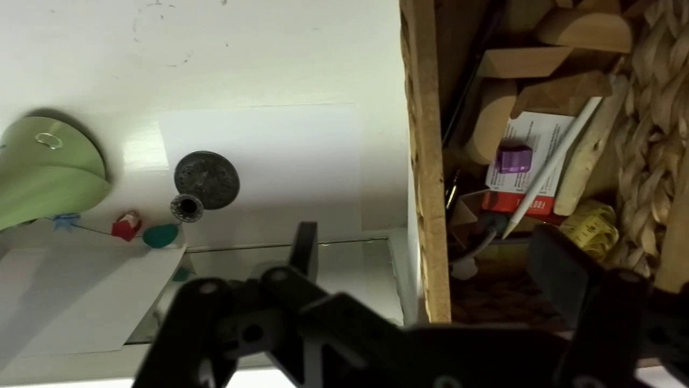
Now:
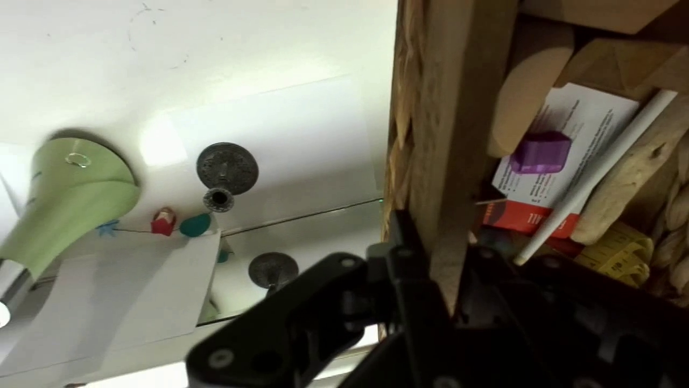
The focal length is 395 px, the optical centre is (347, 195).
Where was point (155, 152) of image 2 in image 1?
[135, 149]
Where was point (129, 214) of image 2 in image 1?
[93, 210]
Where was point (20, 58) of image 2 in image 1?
[18, 28]
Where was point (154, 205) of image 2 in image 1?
[121, 206]
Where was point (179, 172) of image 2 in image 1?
[156, 176]
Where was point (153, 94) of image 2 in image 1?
[146, 88]
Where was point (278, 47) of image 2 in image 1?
[282, 64]
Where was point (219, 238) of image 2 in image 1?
[182, 254]
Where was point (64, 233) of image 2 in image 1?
[9, 212]
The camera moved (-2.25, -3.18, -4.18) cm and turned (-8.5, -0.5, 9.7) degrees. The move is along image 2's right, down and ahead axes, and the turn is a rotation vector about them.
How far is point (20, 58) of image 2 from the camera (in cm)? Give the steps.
In image 1: (18, 28)
Lens distortion: small
With the camera's turn undone = (18, 28) rotated by (8.5, 0.5, -9.7) degrees = (-28, 19)
Parallax in x = -28 - 20 = -48 px
Pixels from centre = -28 - 347 = -375 px
Depth = (focal length * move right - pixels from centre * move ahead) / parallax = (395 * (-2.25) - (-375) * (-4.18)) / (-48) = (-888.75 - 1567.5) / (-48) = -2456.25 / (-48) = 51.2 cm
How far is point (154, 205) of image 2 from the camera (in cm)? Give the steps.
In image 1: (121, 206)
Lens distortion: small
With the camera's turn undone = (121, 206) rotated by (8.5, 0.5, -9.7) degrees = (126, 185)
Parallax in x = 126 - 154 = -28 px
Pixels from centre = 126 - 347 = -221 px
Depth = (focal length * move right - pixels from centre * move ahead) / parallax = (395 * (-2.25) - (-221) * (-4.18)) / (-28) = (-888.75 - 923.78) / (-28) = -1812.53 / (-28) = 64.7 cm
